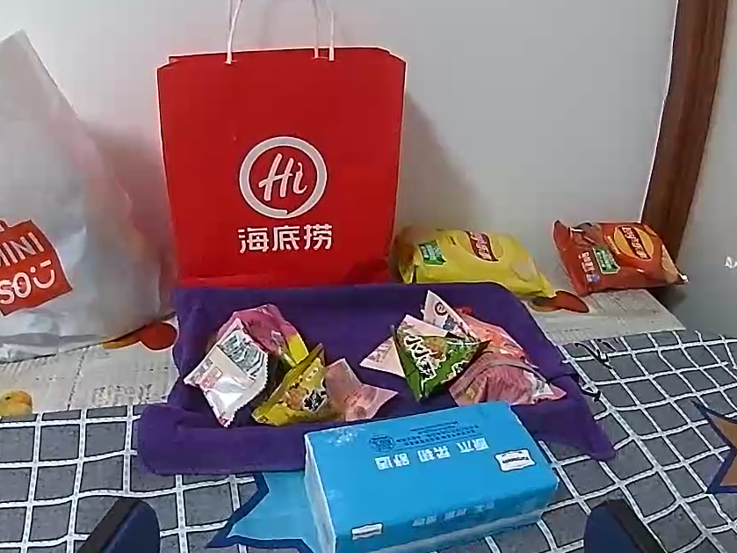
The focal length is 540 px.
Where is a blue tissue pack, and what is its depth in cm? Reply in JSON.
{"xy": [408, 485], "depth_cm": 32.9}
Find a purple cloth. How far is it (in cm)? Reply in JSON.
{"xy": [344, 318], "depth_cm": 56.2}
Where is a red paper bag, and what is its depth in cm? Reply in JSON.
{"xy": [281, 148], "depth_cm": 47.7}
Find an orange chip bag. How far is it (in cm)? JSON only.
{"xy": [603, 255], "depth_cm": 67.3}
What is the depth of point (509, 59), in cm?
58.9
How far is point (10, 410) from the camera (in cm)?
42.8
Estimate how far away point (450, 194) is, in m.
0.68
